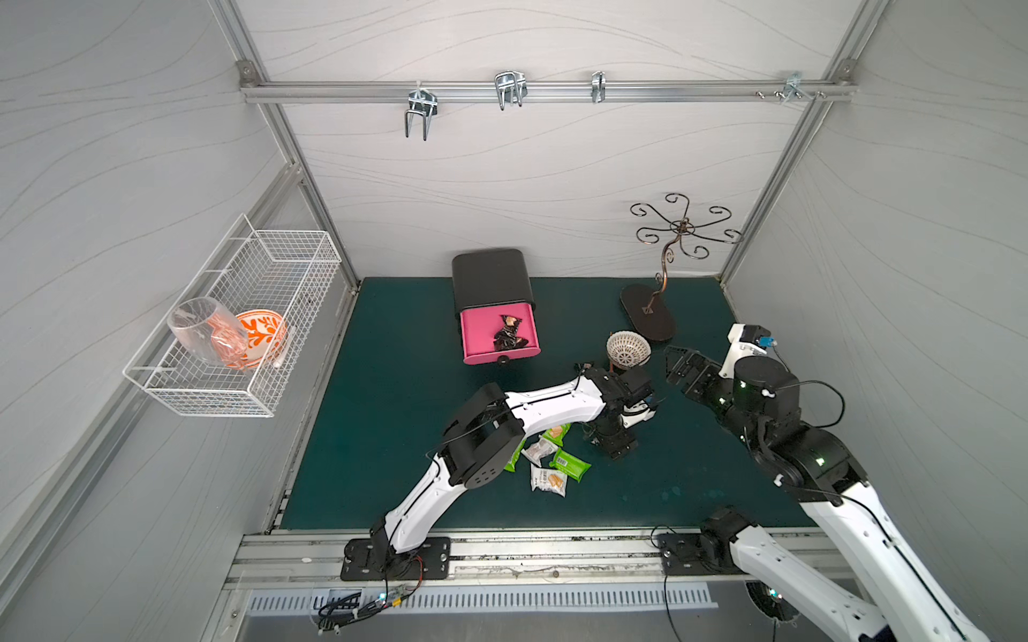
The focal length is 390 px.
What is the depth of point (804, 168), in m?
0.941
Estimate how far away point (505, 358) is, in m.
0.900
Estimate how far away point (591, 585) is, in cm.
73.2
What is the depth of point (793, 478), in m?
0.452
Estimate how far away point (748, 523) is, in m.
0.654
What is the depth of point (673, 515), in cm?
80.7
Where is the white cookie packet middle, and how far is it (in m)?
(543, 448), 0.875 m
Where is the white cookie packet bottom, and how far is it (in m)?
(547, 480), 0.827 m
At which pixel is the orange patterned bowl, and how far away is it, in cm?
(266, 330), 68.7 cm
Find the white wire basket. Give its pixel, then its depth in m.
(254, 305), 0.755 m
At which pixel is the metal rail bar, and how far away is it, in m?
(830, 93), 0.808 m
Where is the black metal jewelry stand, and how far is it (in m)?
(655, 324), 1.110 m
